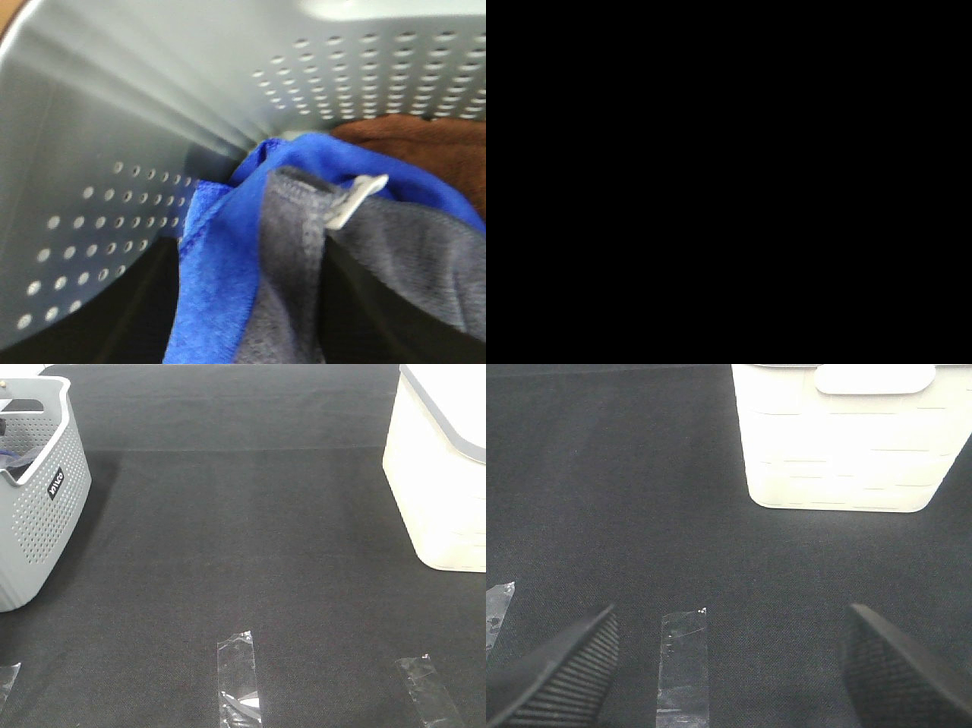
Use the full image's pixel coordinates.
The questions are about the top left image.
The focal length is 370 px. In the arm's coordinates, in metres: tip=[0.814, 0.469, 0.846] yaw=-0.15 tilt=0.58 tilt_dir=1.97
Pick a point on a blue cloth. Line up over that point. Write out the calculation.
Blue cloth: pixel (216, 274)
Spot straight below the gripper: (254, 258)
Error right in the image ≈ -0.016 m
Error up in the image ≈ -0.006 m
Image right, in the arm's axes = (cos(yaw), sin(yaw)) = (cos(-0.15), sin(-0.15)) = (0.989, -0.149)
Image up, in the arm's axes = (-sin(yaw), cos(yaw)) = (0.149, 0.989)
Move = error right × image right + error up × image up = -0.016 × (0.989, -0.149) + (-0.006) × (0.149, 0.989) = (-0.017, -0.004) m
Goal = tip + move = (0.814, 0.469) + (-0.017, -0.004) = (0.797, 0.465) m
Distance to move = √((-0.017)² + (-0.004)²) = 0.017 m
Lined up to begin with (within 0.02 m)? 0.017 < 0.02, so yes
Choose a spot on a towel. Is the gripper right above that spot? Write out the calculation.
Towel: pixel (296, 259)
Spot straight below the gripper: (254, 258)
Error right in the image ≈ 0.016 m
Error up in the image ≈ 0.002 m
Image right, in the arm's axes = (cos(yaw), sin(yaw)) = (cos(-0.15), sin(-0.15)) = (0.989, -0.149)
Image up, in the arm's axes = (-sin(yaw), cos(yaw)) = (0.149, 0.989)
Move = error right × image right + error up × image up = 0.016 × (0.989, -0.149) + 0.002 × (0.149, 0.989) = (0.016, 0.000) m
Goal = tip + move = (0.814, 0.469) + (0.016, 0.000) = (0.830, 0.469) m
Distance to move = √(0.016² + 0.000²) = 0.016 m
Lined up (within 0.02 m)? 0.016 < 0.02, so yes
